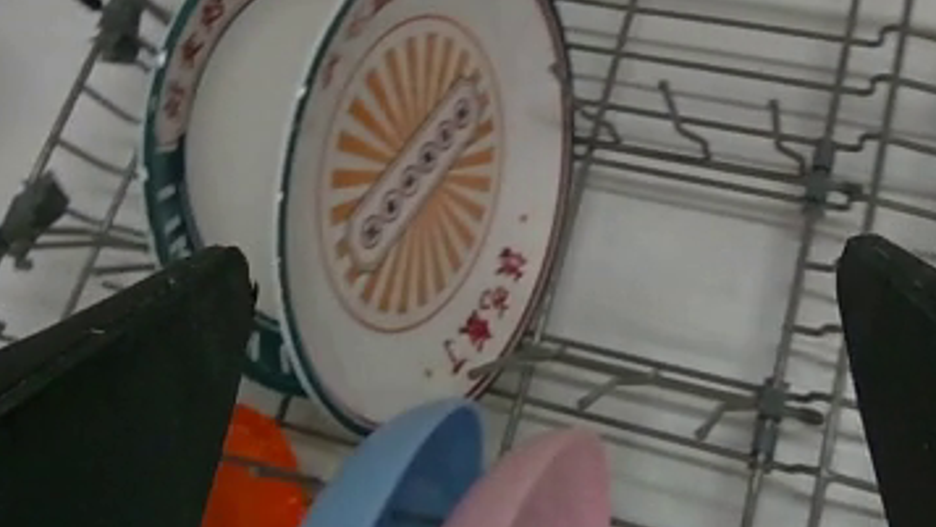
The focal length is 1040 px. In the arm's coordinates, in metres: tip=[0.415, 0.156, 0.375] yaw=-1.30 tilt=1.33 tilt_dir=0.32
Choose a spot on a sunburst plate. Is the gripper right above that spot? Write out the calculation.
Sunburst plate: pixel (423, 161)
Spot straight below the gripper: (719, 508)
Offset right in the picture ≈ -0.097 m
Offset up in the picture ≈ 0.116 m
Picture right, in the arm's axes = (cos(yaw), sin(yaw)) = (cos(-1.30), sin(-1.30)) = (0.267, -0.964)
Picture up, in the arm's axes = (-sin(yaw), cos(yaw)) = (0.964, 0.267)
Move = offset right * picture right + offset up * picture up = -0.097 * (0.267, -0.964) + 0.116 * (0.964, 0.267) = (0.086, 0.124) m
Goal = tip + move = (0.415, 0.156) + (0.086, 0.124) = (0.501, 0.280) m
Length of the move = sqrt(0.086^2 + 0.124^2) = 0.151 m
Lined up (within 0.02 m)? 0.151 >= 0.02, so no
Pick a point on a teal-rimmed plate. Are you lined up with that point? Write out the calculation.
Teal-rimmed plate: pixel (221, 69)
Spot straight below the gripper: (719, 508)
Offset right in the picture ≈ -0.155 m
Offset up in the picture ≈ 0.133 m
Picture right, in the arm's axes = (cos(yaw), sin(yaw)) = (cos(-1.30), sin(-1.30)) = (0.267, -0.964)
Picture up, in the arm's axes = (-sin(yaw), cos(yaw)) = (0.964, 0.267)
Move = offset right * picture right + offset up * picture up = -0.155 * (0.267, -0.964) + 0.133 * (0.964, 0.267) = (0.087, 0.185) m
Goal = tip + move = (0.415, 0.156) + (0.087, 0.185) = (0.502, 0.341) m
Length of the move = sqrt(0.087^2 + 0.185^2) = 0.204 m
Lined up (within 0.02 m)? 0.204 >= 0.02, so no
